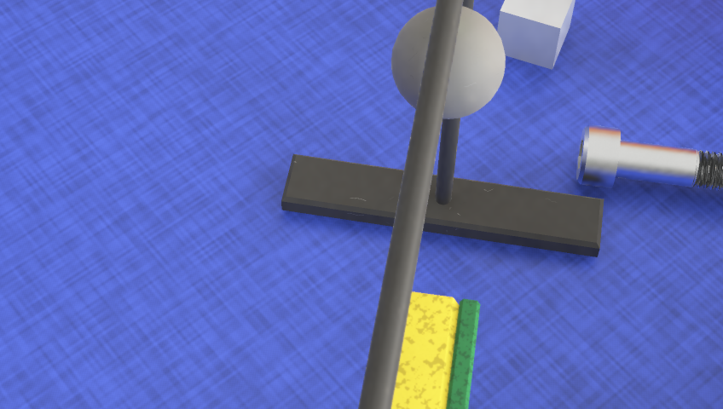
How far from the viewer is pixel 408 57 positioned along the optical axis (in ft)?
1.412

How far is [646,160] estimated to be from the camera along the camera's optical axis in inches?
25.11

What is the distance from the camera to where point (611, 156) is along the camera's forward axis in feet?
2.079

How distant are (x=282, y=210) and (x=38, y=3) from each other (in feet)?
0.666

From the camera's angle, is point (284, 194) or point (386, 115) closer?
point (284, 194)

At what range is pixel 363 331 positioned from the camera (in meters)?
0.610

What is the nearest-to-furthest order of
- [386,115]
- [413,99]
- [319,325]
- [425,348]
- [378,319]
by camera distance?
[378,319] < [425,348] < [413,99] < [319,325] < [386,115]

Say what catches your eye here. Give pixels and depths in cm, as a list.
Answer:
- block [535, 29]: 68.1 cm

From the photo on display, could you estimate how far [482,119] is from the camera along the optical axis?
68.2 cm

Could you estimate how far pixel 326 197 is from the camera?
63.9 centimetres

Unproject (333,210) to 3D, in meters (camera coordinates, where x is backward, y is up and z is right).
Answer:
(-0.638, -0.003, -0.014)

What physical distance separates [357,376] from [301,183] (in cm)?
10.6

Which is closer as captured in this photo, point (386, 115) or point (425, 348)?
point (425, 348)

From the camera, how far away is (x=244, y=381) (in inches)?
23.41

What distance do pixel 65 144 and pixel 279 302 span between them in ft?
0.493

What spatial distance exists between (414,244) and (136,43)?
0.404 meters

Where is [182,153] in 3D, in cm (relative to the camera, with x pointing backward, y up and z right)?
(-66.8, 2.7, -9.4)

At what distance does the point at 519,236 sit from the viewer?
2.062ft
